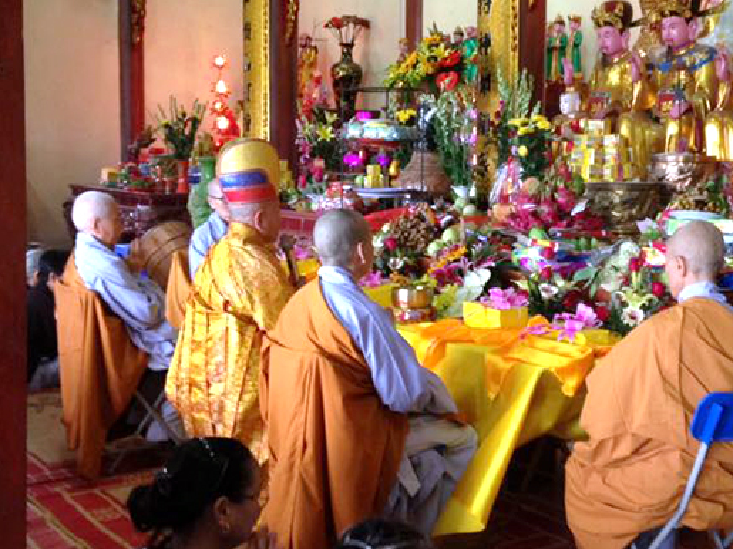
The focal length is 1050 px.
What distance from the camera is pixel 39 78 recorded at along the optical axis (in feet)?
36.7

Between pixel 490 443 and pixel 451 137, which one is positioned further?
pixel 451 137

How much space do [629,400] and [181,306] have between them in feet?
6.53

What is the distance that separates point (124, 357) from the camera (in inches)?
173

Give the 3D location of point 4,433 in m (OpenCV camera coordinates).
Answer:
(-0.28, 0.12, 0.84)

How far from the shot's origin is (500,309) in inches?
143

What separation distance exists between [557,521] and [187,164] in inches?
249

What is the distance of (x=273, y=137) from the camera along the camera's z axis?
979 cm

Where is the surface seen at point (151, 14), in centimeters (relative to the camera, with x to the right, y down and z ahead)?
(-235, -286, 1179)

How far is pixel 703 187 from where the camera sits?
5.20 meters

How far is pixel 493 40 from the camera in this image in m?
7.13

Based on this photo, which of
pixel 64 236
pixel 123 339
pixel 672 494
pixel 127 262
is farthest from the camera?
pixel 64 236

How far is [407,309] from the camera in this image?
153 inches

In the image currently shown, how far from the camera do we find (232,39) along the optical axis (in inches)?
489

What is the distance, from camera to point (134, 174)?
385 inches

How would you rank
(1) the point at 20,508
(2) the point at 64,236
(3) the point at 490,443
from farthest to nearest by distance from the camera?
(2) the point at 64,236, (3) the point at 490,443, (1) the point at 20,508

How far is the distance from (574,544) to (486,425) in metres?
0.62

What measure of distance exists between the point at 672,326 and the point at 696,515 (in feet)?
1.66

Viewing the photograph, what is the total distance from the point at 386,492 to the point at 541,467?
1.50 meters

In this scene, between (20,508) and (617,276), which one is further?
(617,276)

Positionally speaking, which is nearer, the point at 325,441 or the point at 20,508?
the point at 20,508

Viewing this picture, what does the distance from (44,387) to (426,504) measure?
3.27 metres

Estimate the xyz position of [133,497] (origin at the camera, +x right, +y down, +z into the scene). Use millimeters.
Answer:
(-443, 426, 2071)
